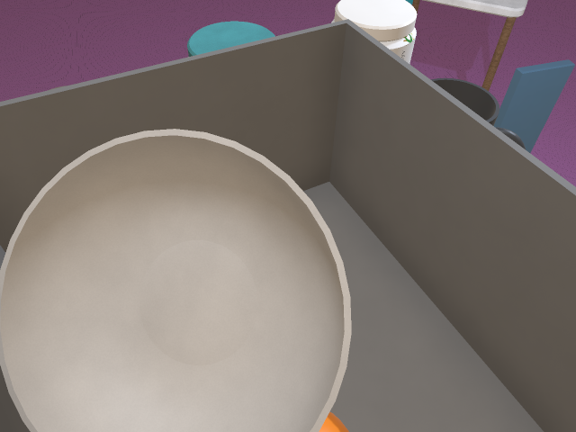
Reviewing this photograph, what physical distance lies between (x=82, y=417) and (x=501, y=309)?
0.262m

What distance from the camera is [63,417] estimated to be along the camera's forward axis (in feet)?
0.762

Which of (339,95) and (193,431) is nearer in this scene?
(193,431)

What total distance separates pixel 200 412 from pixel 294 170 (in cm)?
25.4

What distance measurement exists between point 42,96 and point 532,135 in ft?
5.517

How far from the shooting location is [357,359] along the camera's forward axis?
35.2cm

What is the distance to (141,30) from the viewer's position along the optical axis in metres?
2.320

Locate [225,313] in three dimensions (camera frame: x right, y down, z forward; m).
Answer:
(-0.034, 0.053, 0.254)

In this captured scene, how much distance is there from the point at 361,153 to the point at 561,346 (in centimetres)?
21.0

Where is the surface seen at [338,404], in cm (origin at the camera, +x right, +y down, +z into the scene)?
(3.6, 13.2, 32.9)

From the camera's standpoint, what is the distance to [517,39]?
7.588 ft

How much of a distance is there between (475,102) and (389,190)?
0.420 feet

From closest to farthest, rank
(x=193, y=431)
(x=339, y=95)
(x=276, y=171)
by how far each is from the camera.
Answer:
(x=276, y=171)
(x=193, y=431)
(x=339, y=95)

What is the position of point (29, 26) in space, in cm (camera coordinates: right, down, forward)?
(-128.6, -94.2, 232.9)

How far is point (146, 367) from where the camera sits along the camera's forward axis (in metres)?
0.258

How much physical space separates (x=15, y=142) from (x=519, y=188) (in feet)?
1.014

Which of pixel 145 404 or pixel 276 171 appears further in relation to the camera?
pixel 145 404

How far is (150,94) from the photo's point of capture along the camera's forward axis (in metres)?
0.322

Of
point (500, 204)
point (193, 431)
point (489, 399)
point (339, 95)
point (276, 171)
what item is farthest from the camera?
point (339, 95)

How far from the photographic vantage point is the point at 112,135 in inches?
12.97

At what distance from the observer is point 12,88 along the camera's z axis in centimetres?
195.4

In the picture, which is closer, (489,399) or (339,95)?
(489,399)

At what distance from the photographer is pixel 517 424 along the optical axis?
1.056ft
